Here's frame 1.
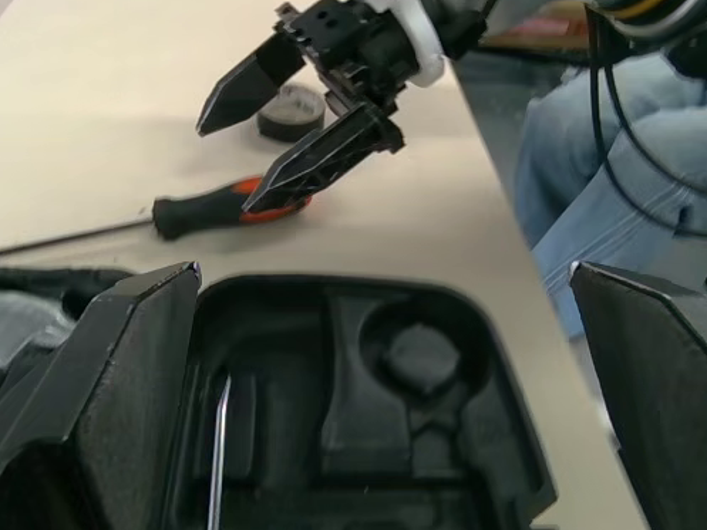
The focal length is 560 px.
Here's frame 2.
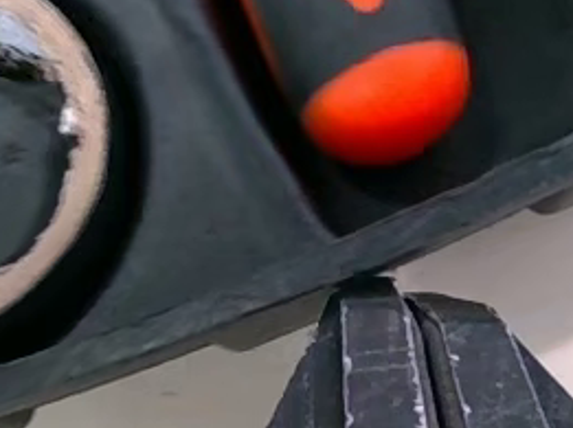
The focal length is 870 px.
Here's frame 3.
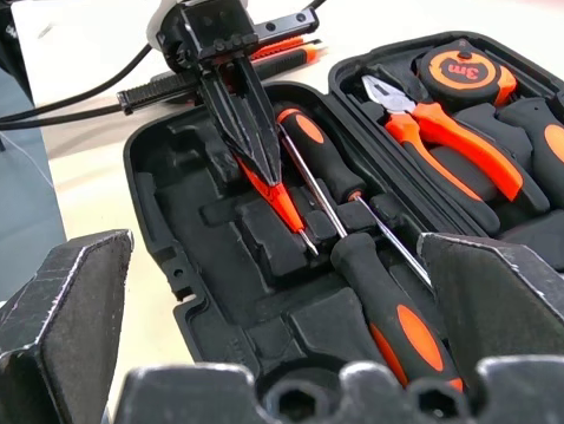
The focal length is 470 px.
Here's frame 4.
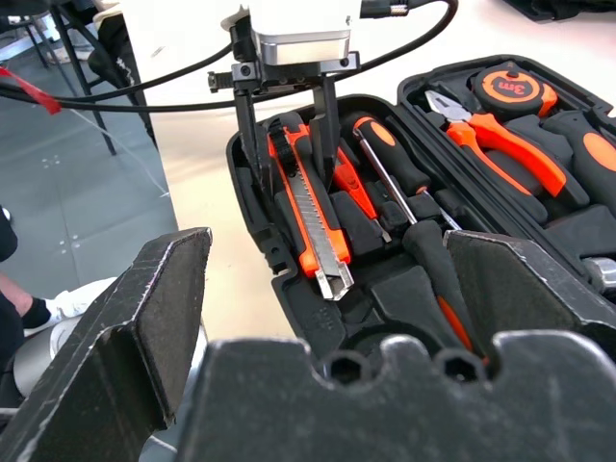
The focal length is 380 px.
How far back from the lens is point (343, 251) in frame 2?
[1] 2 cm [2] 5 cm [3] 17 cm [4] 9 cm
[4]
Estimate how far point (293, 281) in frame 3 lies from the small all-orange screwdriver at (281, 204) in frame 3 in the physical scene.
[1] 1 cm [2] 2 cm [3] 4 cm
[3]
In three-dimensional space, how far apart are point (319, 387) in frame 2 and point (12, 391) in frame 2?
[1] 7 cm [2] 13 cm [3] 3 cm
[3]
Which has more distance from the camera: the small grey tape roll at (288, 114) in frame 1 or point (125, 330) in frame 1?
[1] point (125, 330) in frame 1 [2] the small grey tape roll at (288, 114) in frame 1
[2]
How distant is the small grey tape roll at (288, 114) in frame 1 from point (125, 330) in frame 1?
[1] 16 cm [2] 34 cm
[2]
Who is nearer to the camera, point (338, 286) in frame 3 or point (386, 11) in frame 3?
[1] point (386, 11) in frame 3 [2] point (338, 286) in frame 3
[2]
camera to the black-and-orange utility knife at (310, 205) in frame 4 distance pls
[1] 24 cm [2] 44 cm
[1]
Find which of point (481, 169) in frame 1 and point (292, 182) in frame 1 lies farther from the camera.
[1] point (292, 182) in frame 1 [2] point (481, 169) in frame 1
[2]
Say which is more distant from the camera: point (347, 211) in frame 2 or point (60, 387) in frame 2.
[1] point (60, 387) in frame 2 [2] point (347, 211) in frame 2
[2]
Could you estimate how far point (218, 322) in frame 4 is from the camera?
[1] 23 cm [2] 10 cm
[1]
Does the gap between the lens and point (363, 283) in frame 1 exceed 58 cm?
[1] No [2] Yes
[1]
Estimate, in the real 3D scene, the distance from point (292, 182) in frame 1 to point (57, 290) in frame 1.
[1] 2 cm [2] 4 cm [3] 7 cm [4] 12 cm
[4]
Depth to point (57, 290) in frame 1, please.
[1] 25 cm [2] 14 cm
[1]
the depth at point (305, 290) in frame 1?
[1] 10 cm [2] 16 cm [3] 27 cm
[3]
